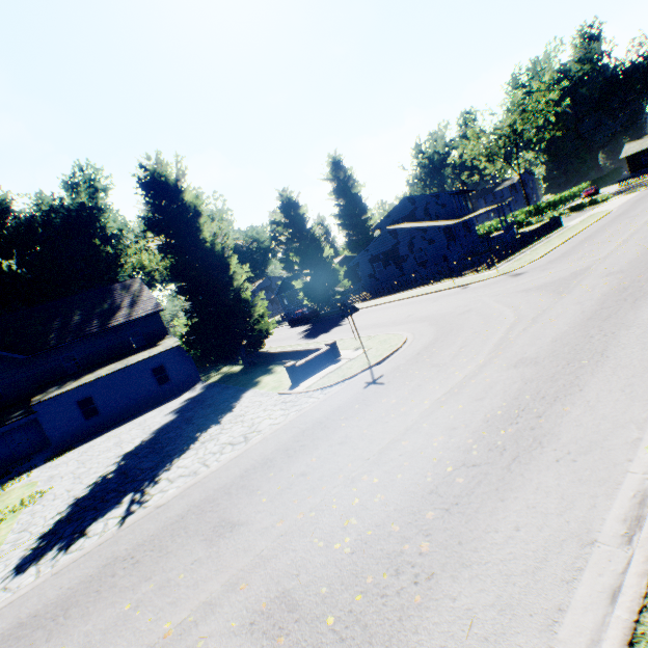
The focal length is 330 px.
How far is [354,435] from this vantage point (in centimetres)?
845

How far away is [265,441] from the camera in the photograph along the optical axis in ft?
33.4

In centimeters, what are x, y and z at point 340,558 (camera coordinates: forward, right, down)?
(499, 24, 354)

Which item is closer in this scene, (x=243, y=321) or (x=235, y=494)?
(x=235, y=494)

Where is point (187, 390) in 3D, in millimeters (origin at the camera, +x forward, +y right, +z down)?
(25054, -10344, 5089)

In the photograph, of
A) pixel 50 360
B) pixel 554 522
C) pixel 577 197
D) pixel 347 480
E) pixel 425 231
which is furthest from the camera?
pixel 577 197

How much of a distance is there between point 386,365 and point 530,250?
20.5m

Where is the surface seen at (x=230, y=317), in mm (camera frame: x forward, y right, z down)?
(22852, -6480, -448)

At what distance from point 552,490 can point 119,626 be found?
7.05 m

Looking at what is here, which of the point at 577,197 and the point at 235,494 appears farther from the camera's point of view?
the point at 577,197

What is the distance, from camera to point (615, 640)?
2919mm

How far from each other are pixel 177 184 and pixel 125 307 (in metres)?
14.2

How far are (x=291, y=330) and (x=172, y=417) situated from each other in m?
20.3

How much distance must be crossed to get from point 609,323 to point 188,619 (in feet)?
38.0

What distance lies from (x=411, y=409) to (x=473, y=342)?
456 cm

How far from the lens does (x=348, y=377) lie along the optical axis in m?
13.0

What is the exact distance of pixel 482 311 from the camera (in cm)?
1509

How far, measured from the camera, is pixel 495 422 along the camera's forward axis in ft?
22.3

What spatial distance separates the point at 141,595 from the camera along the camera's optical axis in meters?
5.81

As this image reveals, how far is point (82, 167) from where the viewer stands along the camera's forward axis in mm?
36885

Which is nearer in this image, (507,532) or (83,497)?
(507,532)

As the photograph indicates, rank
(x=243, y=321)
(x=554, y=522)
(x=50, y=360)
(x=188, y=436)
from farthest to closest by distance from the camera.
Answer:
(x=50, y=360), (x=243, y=321), (x=188, y=436), (x=554, y=522)

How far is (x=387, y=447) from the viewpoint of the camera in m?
7.38
